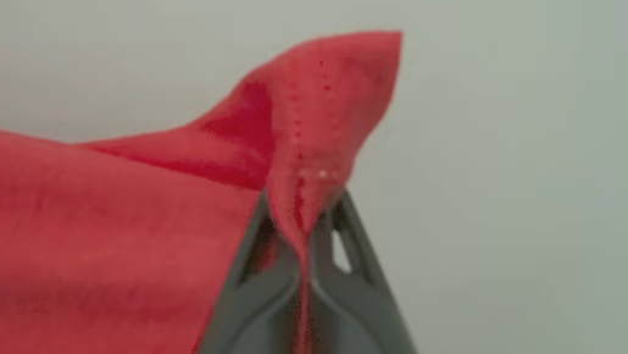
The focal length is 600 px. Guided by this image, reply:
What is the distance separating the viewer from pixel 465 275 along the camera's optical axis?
0.265m

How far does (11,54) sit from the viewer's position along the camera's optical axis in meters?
0.238

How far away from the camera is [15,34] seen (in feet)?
0.772

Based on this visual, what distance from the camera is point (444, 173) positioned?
25.0cm

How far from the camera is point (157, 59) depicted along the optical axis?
9.45 inches

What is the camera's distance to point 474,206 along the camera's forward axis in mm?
254

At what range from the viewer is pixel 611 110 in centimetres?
31.9

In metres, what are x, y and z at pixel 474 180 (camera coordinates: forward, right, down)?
(0.250, 0.067, 0.001)

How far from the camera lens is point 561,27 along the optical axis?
1.058 ft

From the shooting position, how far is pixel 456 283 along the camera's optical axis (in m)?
0.267
